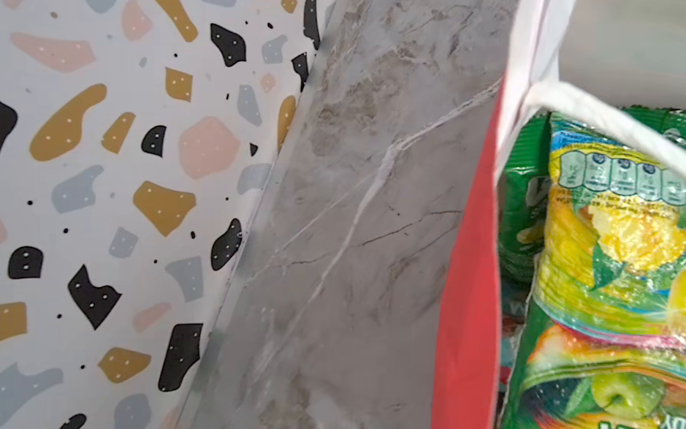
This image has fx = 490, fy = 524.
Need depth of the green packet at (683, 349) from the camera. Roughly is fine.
The estimated depth of the green packet at (683, 349) from the camera is 133 mm.
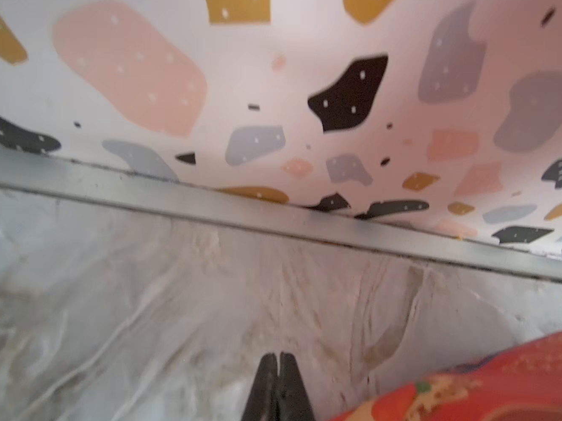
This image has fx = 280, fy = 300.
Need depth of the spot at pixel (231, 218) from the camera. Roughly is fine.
The estimated depth of the spot at pixel (231, 218) from the camera is 181 mm.
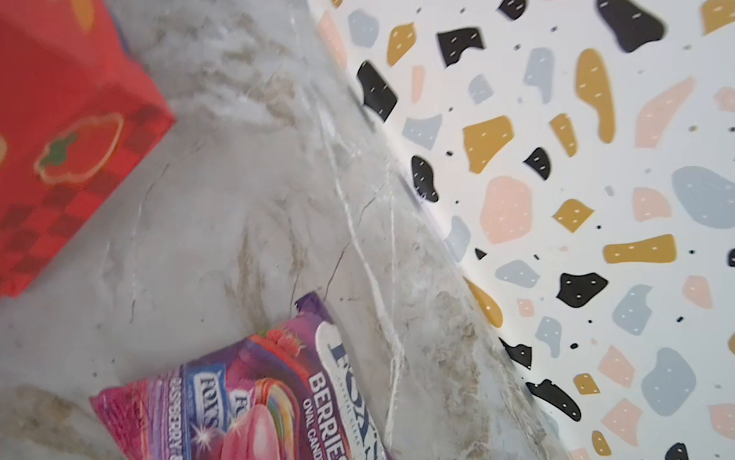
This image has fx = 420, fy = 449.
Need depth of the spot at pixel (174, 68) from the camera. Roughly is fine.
The estimated depth of the spot at pixel (174, 68) from the camera is 306 mm.
